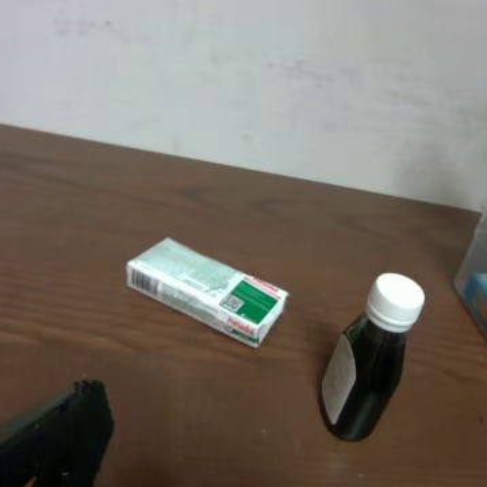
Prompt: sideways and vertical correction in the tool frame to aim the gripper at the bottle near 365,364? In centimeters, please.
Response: Right 3.5 cm, down 10.5 cm

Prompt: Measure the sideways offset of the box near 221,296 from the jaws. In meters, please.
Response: Left 0.065 m

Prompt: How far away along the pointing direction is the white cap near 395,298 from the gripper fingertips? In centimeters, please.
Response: ~13.4 cm

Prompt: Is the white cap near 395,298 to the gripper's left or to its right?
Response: Right

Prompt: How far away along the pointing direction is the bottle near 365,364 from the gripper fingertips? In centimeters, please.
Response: ~13.1 cm

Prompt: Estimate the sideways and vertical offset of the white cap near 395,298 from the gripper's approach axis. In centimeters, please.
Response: Right 4.9 cm, down 6.2 cm

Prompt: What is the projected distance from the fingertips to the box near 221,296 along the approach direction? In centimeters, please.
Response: ~21.1 cm

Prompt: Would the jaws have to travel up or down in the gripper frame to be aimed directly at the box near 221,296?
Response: Down

